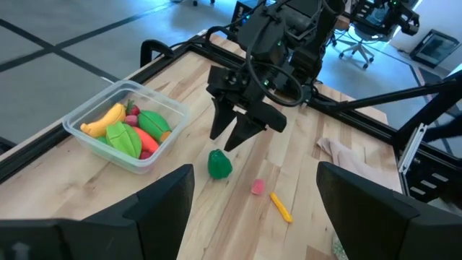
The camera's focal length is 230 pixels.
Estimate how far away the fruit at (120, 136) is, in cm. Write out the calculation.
Actual span: about 6.1 cm
Edges: (107, 129), (140, 146)
Apparent span = sqrt((140 - 107)^2 + (146 - 129)^2) = 37 px
Distance = focal length * actual span / apparent span = 230 * 6.1 / 37 = 37.9 cm
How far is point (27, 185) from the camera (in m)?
0.362
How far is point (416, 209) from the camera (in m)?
0.062
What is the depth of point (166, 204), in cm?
7.4
